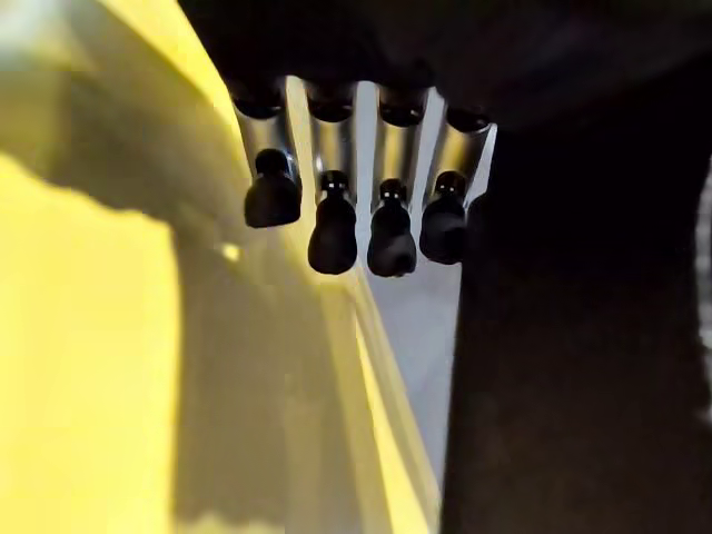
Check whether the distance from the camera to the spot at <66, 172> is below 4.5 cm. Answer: No
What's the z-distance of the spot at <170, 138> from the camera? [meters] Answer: 0.113
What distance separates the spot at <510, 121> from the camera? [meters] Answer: 0.052
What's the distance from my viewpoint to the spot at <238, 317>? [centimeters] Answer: 10.8
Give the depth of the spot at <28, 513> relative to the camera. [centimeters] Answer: 5.6
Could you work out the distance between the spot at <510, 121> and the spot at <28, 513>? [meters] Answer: 0.099
